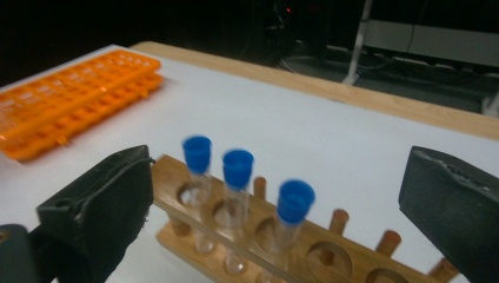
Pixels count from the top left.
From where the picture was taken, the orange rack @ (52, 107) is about 13.1 inches away.
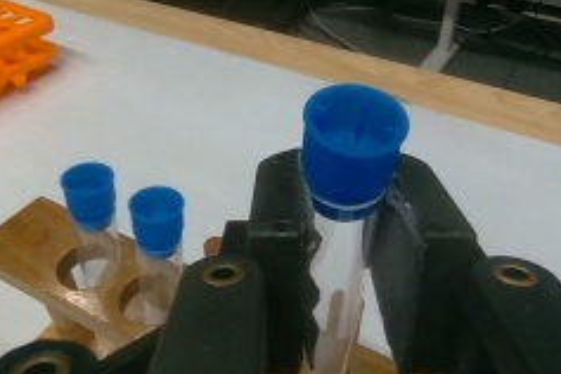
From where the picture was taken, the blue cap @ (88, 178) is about 6.4 inches away.
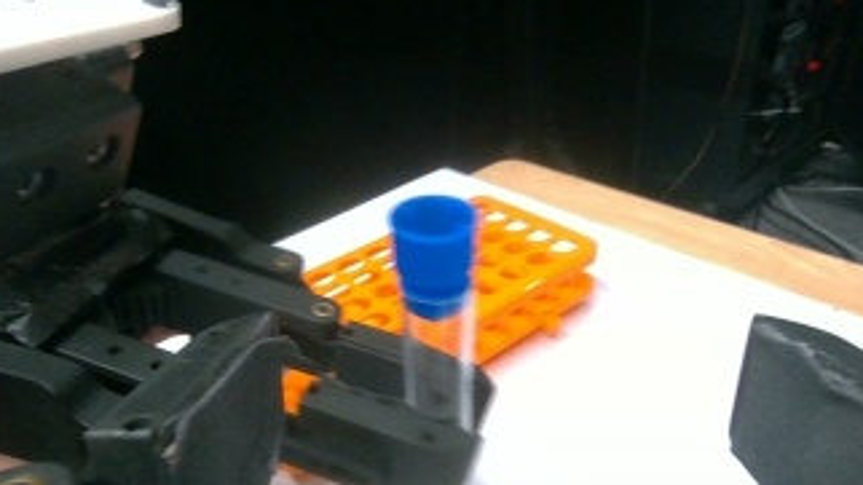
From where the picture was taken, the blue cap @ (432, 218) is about 4.2 inches away.
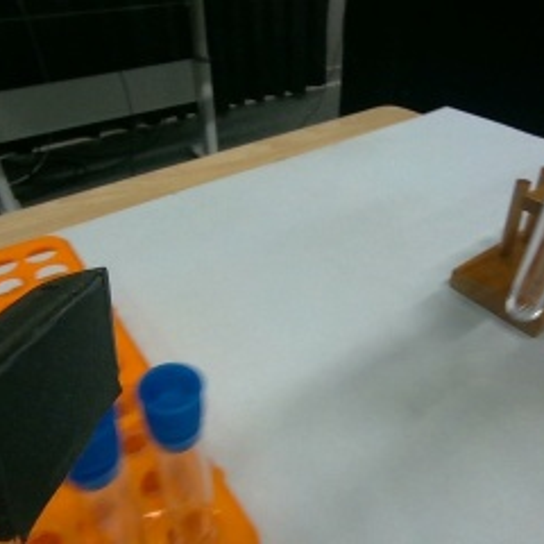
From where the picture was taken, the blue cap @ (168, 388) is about 4.8 inches away.
